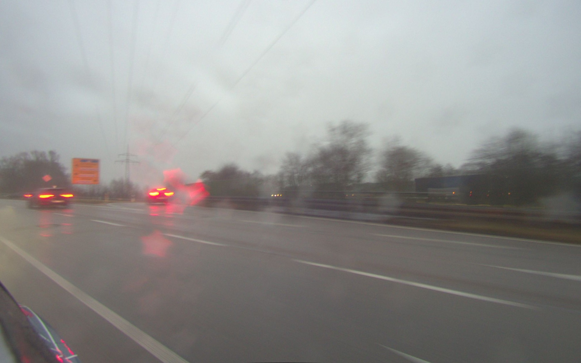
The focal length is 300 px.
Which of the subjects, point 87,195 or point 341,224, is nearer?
point 341,224

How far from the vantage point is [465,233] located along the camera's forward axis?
8.93 meters

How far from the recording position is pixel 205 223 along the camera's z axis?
11902 millimetres

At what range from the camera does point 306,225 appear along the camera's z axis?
426 inches

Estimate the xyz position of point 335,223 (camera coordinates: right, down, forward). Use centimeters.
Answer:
(184, 156, 1122)

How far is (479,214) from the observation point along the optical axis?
936 centimetres

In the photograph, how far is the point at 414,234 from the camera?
8.79 meters

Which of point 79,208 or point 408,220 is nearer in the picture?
point 408,220

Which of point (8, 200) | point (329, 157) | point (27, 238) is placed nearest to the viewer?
point (27, 238)

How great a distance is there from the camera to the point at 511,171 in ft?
77.4

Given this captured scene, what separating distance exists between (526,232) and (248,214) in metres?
10.8

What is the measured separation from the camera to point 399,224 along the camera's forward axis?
10.7 metres

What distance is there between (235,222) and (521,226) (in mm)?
9338

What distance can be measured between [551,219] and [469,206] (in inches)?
78.5

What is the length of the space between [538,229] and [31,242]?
543 inches

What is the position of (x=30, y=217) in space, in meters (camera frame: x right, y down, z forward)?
(-12.66, 1.79, 14.96)

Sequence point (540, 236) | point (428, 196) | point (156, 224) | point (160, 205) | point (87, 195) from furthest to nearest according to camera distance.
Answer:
1. point (87, 195)
2. point (160, 205)
3. point (156, 224)
4. point (428, 196)
5. point (540, 236)

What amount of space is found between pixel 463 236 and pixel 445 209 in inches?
53.8

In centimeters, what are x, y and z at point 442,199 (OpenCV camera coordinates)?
(580, 70, 1122)

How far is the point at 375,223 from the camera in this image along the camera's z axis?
36.7 feet

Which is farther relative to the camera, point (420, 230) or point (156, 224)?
point (156, 224)

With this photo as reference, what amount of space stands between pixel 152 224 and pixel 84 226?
243 cm

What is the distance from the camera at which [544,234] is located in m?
7.89
